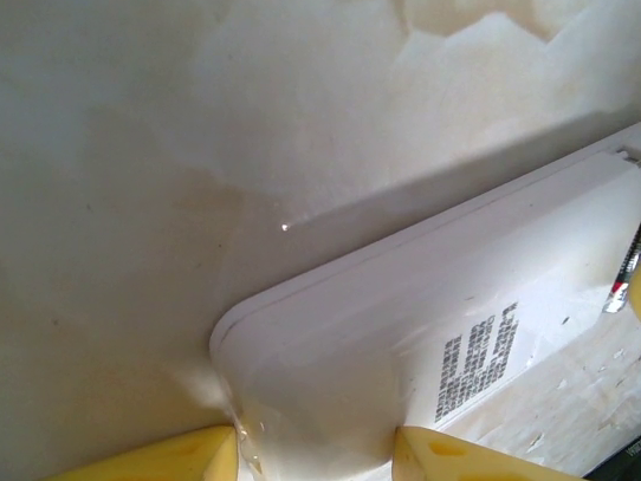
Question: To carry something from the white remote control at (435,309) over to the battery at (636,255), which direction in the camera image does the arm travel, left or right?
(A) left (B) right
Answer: B

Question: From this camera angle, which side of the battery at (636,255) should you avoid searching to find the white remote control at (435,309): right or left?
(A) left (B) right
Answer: B

